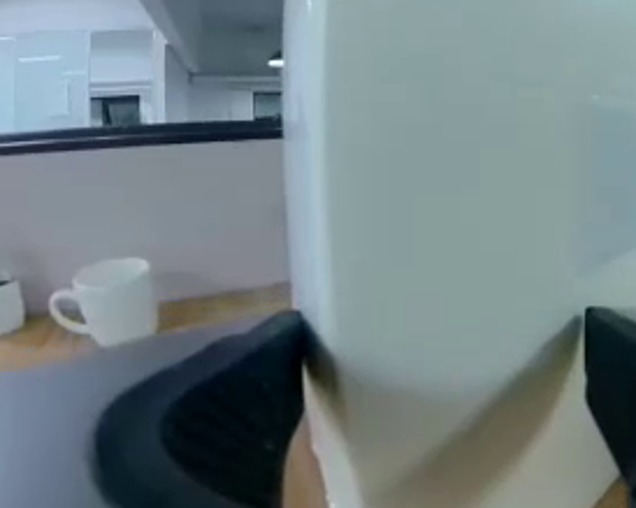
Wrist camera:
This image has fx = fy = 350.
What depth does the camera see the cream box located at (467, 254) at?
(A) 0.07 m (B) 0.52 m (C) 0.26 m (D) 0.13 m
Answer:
(A)
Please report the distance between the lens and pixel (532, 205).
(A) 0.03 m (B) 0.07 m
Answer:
(B)
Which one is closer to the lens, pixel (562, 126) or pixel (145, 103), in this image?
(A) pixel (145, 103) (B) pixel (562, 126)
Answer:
(B)
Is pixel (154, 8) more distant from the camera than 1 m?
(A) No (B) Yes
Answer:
(B)
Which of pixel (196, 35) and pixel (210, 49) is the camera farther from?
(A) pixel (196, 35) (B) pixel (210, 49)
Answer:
(B)
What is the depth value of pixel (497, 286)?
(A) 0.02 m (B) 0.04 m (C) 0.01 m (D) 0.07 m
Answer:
(D)
